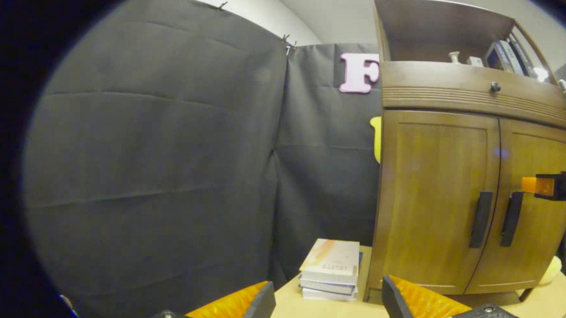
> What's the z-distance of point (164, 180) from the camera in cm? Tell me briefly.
Its depth is about 69.1 cm.
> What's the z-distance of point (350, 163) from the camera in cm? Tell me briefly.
Its depth is about 102.1 cm.
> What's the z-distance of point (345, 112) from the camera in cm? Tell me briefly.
Its depth is about 106.1 cm.
